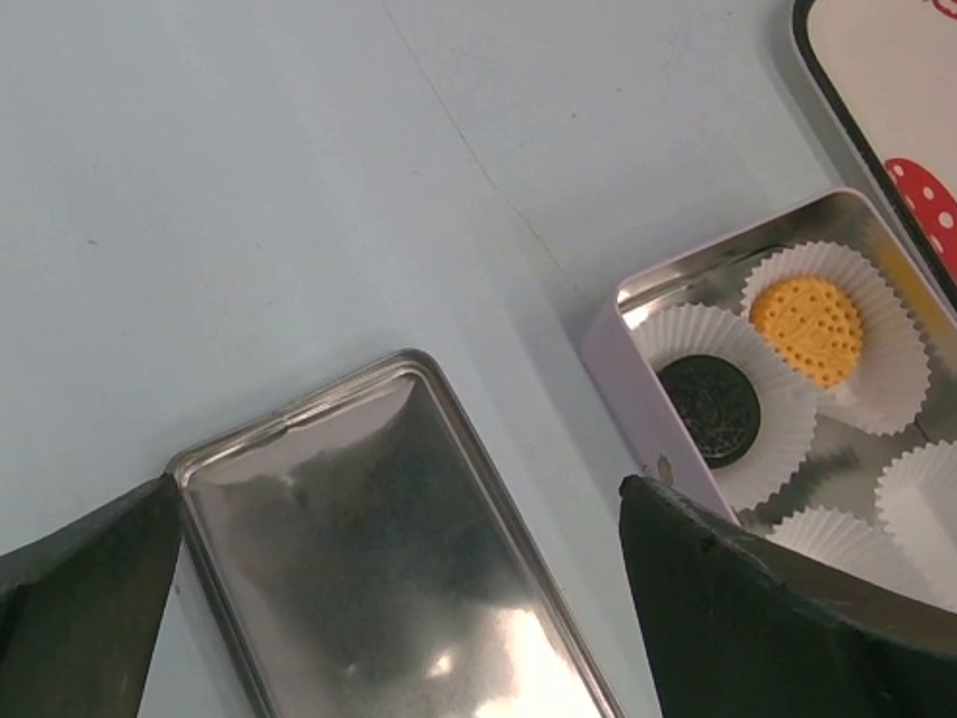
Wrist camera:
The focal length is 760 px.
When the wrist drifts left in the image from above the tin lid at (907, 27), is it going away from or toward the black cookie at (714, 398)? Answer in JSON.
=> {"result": "toward"}
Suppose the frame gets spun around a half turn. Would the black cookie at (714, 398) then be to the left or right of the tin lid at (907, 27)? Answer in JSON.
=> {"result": "right"}
